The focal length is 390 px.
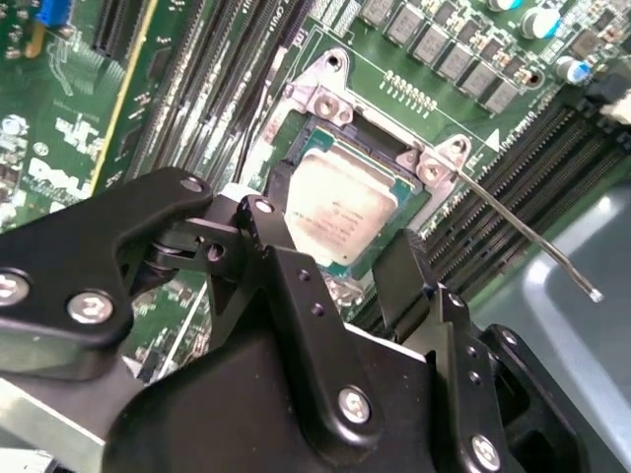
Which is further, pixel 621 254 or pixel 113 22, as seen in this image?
pixel 621 254

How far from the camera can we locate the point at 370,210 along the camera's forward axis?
0.154m

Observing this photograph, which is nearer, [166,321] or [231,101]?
[231,101]

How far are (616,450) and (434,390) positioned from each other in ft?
0.251

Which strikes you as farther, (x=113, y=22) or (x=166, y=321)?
(x=166, y=321)

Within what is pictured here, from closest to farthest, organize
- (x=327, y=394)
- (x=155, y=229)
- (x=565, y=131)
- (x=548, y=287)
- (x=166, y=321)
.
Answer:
(x=327, y=394)
(x=155, y=229)
(x=565, y=131)
(x=548, y=287)
(x=166, y=321)

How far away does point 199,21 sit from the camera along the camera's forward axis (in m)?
0.127

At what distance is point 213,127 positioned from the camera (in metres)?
0.145

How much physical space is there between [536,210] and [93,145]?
0.179 m

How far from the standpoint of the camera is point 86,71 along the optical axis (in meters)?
0.138

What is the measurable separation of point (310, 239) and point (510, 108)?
0.293 feet

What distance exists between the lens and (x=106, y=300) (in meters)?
0.063

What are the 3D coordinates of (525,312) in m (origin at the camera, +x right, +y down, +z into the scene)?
(0.090, 0.034, 0.165)

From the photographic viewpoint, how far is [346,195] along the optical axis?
15.0 centimetres

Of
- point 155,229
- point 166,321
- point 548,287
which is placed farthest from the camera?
point 166,321

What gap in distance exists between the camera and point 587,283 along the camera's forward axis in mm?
87

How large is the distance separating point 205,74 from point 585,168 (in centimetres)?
14.5

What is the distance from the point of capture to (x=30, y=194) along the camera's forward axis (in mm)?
165

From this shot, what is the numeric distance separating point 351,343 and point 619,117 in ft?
0.387

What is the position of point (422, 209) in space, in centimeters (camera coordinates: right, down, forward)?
(4.4, -1.0, 16.0)

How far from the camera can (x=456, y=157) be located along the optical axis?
0.485 ft

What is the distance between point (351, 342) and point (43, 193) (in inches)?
6.12

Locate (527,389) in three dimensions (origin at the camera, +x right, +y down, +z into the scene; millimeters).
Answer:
(55, 40, 99)
